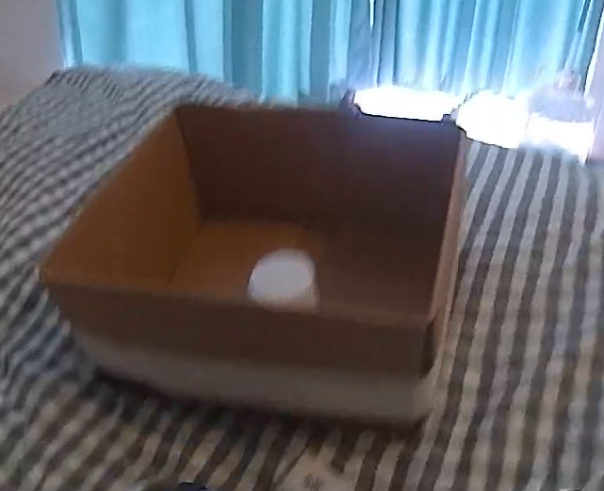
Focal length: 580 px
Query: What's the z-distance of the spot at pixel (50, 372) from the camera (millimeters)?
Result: Roughly 361 mm.
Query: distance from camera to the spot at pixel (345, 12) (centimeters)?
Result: Roughly 213.5 cm.
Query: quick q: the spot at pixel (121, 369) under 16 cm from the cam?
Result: No.
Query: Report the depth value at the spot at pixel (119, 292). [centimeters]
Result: Roughly 28.8 cm.
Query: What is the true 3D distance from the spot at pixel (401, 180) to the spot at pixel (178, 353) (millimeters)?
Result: Roughly 205 mm.
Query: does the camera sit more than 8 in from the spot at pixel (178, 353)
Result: Yes.
